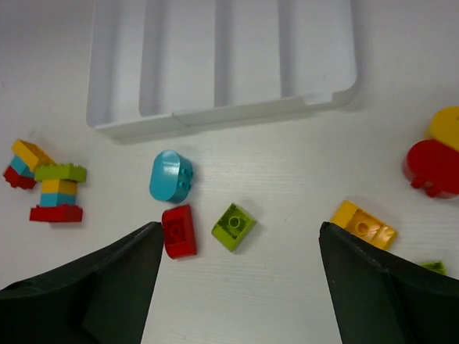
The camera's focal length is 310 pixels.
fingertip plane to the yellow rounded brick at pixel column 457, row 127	14.6 centimeters
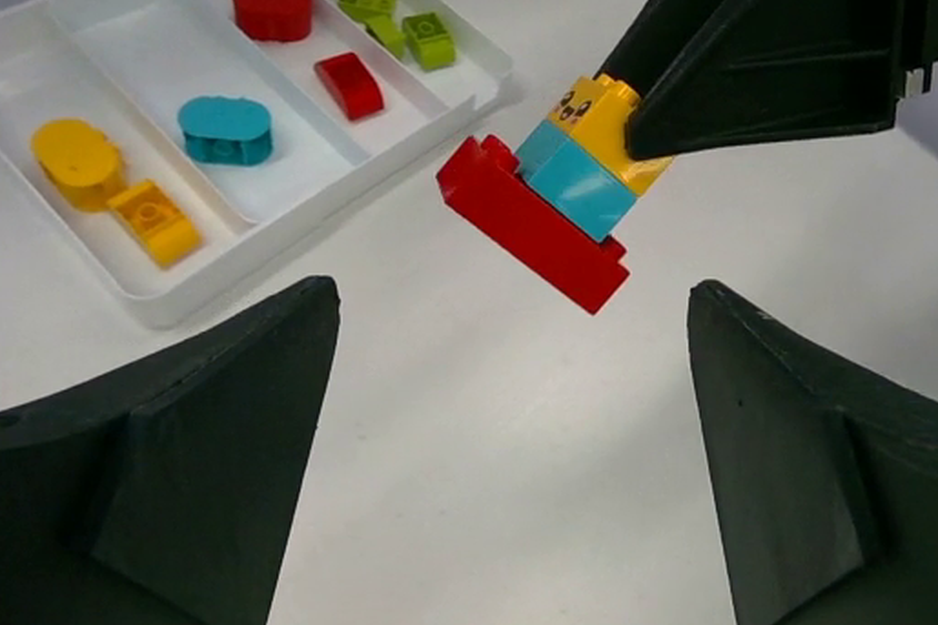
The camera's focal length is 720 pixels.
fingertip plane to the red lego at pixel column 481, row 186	5.9 centimeters
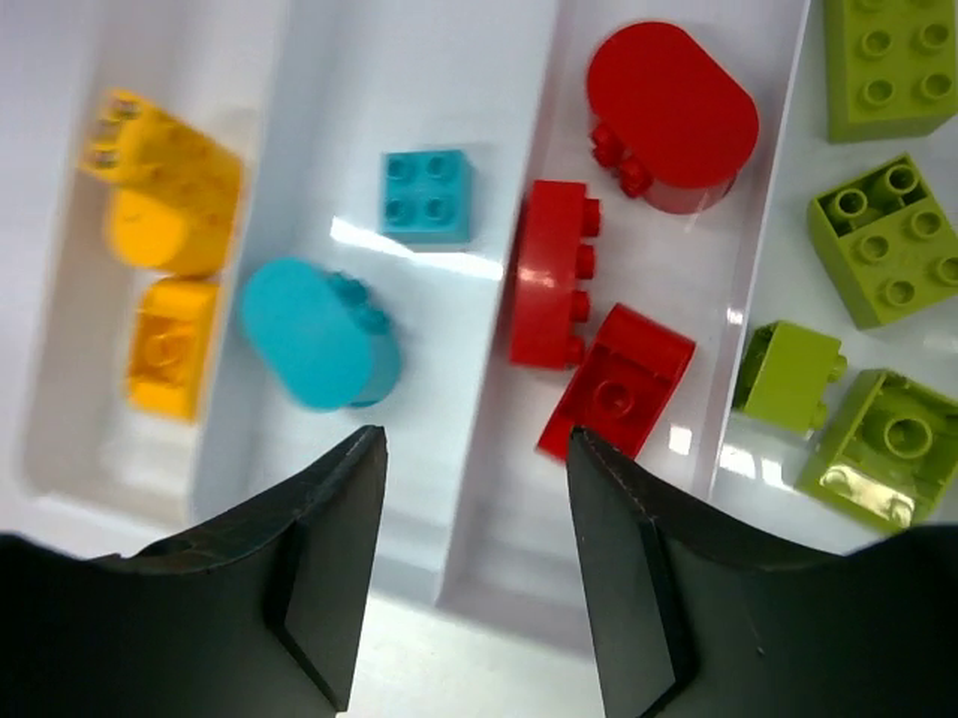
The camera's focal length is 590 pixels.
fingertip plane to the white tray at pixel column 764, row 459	2.7 centimeters
